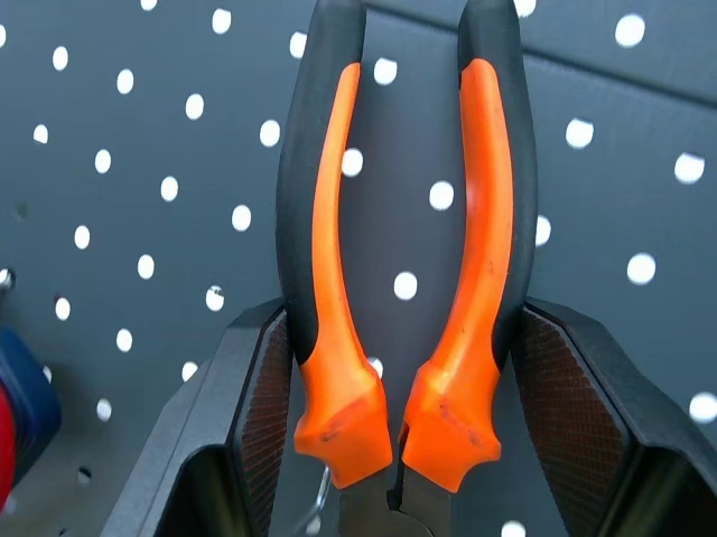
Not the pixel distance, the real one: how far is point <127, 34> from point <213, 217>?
About 6.1 cm

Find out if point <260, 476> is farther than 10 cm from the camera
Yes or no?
No

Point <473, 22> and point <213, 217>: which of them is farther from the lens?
Point <213, 217>

